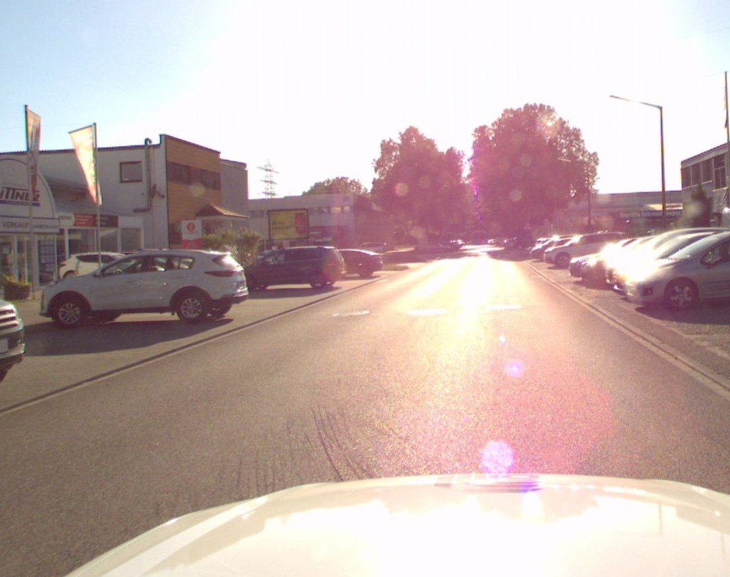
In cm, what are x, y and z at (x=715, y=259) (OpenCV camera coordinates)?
(693, -53, 1168)

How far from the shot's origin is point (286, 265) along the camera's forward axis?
2605 cm

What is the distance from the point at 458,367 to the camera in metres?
7.61

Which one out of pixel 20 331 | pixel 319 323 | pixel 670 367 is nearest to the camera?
pixel 670 367

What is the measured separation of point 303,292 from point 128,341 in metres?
12.5

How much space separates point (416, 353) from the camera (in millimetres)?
8942

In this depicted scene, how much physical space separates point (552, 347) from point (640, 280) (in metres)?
4.68

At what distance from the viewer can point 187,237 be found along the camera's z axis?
1495 inches

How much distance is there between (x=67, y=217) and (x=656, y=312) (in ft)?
92.5

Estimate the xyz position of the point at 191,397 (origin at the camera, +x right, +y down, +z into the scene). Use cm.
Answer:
(-176, 112, 742)

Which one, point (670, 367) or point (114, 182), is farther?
point (114, 182)

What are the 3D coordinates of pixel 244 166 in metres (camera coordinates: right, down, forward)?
(-11.15, -11.72, 64.40)

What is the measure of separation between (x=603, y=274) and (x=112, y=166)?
113 ft

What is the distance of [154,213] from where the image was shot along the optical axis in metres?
43.2

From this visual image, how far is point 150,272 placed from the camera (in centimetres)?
1556

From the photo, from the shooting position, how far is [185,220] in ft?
149

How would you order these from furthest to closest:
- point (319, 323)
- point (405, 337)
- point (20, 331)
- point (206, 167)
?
point (206, 167) → point (319, 323) → point (405, 337) → point (20, 331)

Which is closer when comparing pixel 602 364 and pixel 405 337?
pixel 602 364

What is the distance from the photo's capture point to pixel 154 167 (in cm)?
4296

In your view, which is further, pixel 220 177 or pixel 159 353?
pixel 220 177

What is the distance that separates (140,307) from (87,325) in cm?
170

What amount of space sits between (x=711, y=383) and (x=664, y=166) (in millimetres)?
30007

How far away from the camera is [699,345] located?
809 centimetres
